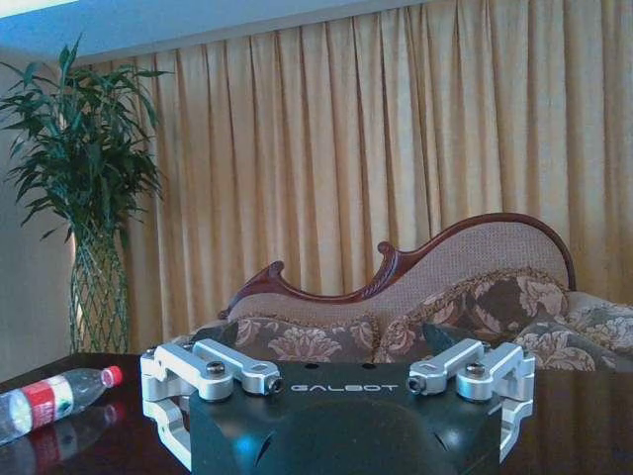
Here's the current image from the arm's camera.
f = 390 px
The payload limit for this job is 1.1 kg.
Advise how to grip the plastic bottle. Gently around its middle, without crushing it.
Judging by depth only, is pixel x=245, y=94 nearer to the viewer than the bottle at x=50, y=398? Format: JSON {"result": false}
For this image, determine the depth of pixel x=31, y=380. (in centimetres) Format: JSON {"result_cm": 76}
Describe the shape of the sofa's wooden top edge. Curved and wavy, with scrolled ends.
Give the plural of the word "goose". The plural of "goose" is "geese".
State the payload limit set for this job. The payload limit is 1.1 kg.
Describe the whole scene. A gripper with silver linkages faces a patterned sofa with a carved wooden frame, in front of long beige curtains. A plastic bottle with a red cap lies on a dark, shiny table at the left. A tall leafy plant with woven stems stands behind it.
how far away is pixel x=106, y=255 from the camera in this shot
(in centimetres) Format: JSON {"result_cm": 216}
